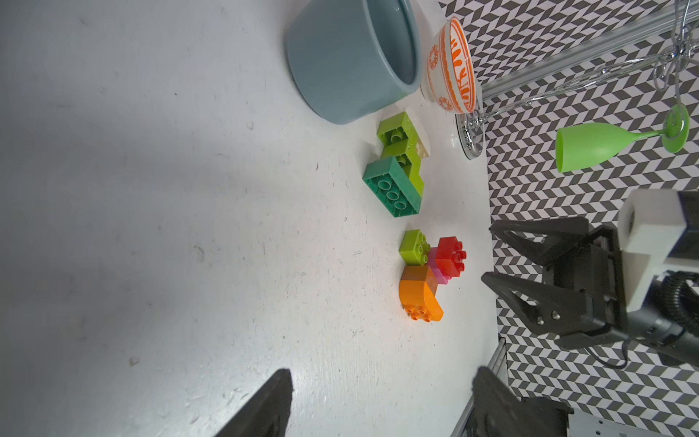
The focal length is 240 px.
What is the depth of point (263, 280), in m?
0.153
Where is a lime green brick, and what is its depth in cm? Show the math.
Position in the image: (413, 251)
Endpoints: (400, 244), (429, 251)
Size in the image = sqrt((429 - 400)^2 + (251 - 244)^2) = 30 px
Actual size: about 3.7 cm
Depth = focal length * actual size / size in the image = 240 * 3.7 / 30 = 29.6 cm
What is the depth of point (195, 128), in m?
0.128
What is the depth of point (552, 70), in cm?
65.1
